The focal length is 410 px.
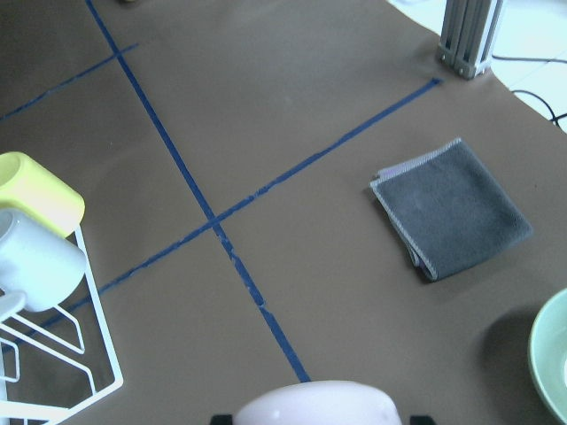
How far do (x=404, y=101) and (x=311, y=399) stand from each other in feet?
1.59

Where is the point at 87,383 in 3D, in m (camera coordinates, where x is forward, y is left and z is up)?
(0.440, 0.212, -0.186)

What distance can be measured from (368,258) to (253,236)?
0.14m

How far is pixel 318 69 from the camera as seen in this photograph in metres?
0.60

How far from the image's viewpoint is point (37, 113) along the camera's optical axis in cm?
67.4

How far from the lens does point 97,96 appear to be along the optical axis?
667 mm

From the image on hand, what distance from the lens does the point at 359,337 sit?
0.41m

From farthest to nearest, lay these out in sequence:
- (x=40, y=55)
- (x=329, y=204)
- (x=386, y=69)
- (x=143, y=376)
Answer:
(x=40, y=55) → (x=386, y=69) → (x=329, y=204) → (x=143, y=376)

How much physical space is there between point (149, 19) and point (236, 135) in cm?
34.6

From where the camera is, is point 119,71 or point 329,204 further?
point 119,71

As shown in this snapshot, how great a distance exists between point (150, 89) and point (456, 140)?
1.512 ft

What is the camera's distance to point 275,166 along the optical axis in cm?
53.0

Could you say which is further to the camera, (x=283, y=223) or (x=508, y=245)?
(x=283, y=223)

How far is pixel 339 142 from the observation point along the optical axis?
1.738 feet

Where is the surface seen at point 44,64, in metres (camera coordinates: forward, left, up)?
(0.737, 0.433, 0.266)

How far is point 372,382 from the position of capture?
0.39 m

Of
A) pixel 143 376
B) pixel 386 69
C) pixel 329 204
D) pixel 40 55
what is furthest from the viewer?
pixel 40 55

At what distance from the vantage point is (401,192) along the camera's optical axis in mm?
464

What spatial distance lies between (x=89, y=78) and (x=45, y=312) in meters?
0.40

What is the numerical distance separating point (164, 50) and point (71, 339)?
0.47 metres

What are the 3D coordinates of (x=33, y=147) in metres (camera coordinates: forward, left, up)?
(0.637, 0.391, 0.099)

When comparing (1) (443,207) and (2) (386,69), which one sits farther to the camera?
(2) (386,69)

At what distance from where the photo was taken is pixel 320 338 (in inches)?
16.44
